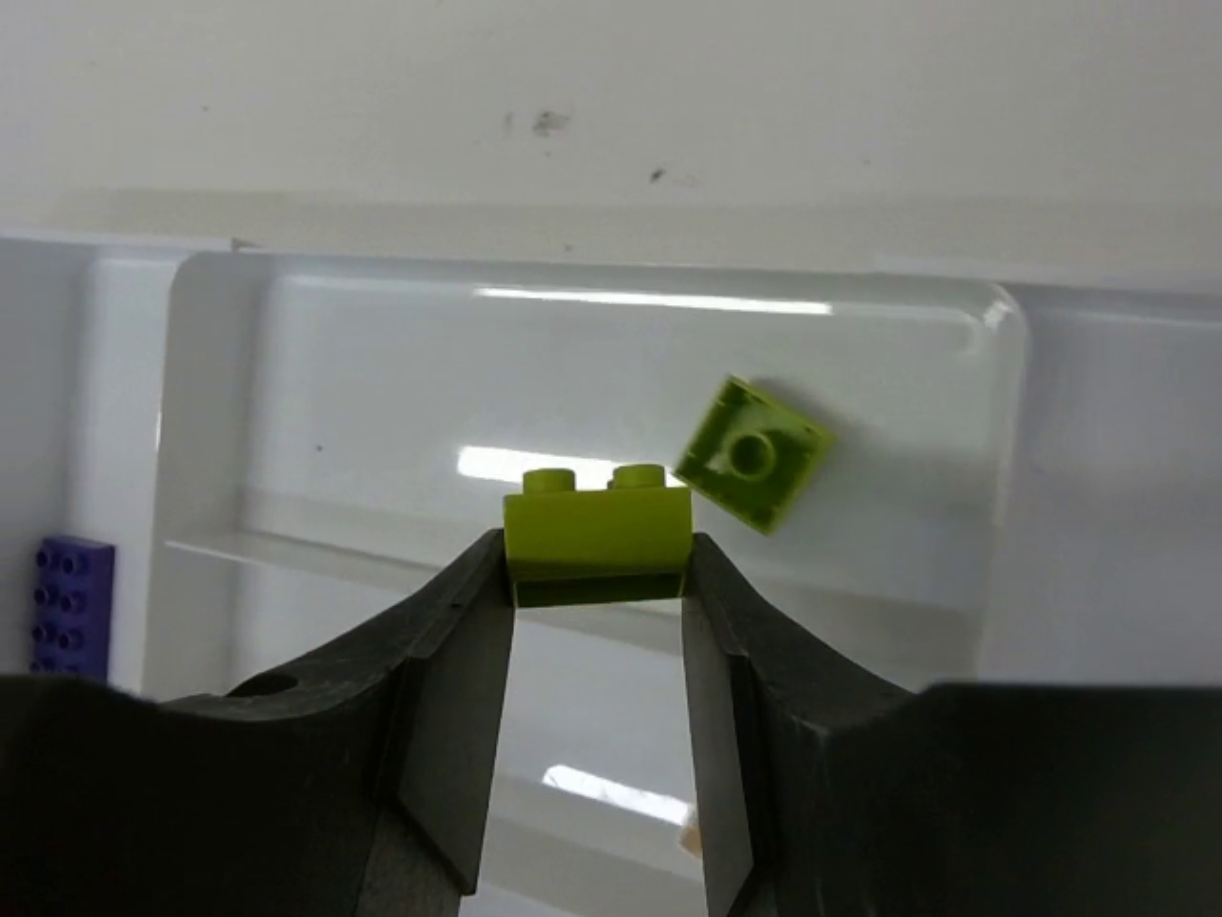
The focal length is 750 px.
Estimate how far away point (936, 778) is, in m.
0.033
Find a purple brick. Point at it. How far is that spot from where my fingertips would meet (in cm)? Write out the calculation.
Where the fingertips would meet: at (598, 549), depth ≈ 14.9 cm
Purple brick: at (69, 631), depth ≈ 31.0 cm
Forward = object depth − fingertip depth = 31.0 − 14.9 = 16.1 cm
Right of the fingertips ≈ -22.8 cm
Down from the fingertips ≈ 5.5 cm
Distance = √(forward² + right² + down²) = √(16.1² + (-22.8)² + 5.5²) = 28.4 cm
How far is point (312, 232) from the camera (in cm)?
28.1
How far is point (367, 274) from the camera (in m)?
0.264
